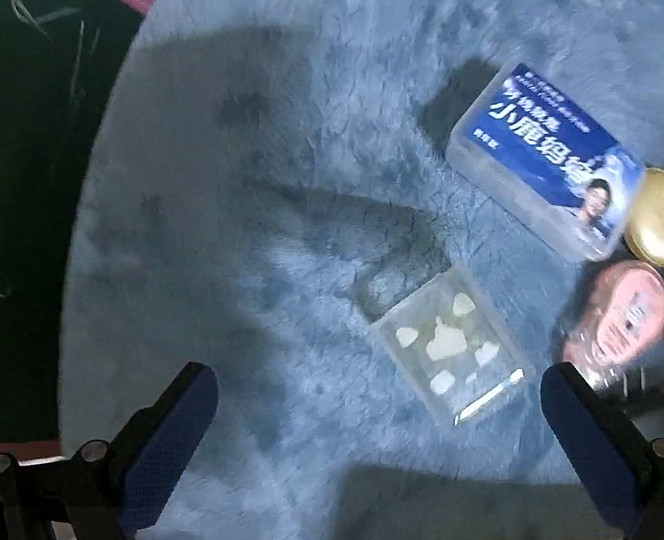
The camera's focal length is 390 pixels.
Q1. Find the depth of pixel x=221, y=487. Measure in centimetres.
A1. about 18.2 cm

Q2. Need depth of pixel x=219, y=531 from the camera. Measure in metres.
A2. about 0.182 m

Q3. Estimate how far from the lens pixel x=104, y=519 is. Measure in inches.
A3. about 2.0 in

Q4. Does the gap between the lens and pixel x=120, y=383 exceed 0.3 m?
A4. no

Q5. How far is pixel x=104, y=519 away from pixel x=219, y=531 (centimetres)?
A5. about 16.8 cm

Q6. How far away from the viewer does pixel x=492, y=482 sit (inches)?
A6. about 6.5 in

